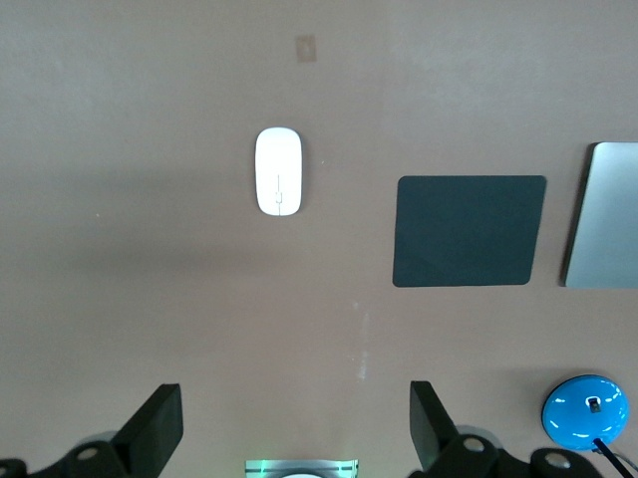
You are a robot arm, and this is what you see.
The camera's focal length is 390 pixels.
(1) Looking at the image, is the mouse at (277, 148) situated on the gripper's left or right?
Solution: Left
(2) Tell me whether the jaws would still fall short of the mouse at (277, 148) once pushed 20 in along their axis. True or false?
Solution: False
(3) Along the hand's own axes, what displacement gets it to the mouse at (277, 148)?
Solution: 1.8 in left, 6.0 in up, 13.1 in forward
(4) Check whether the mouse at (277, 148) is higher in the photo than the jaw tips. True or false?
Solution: True
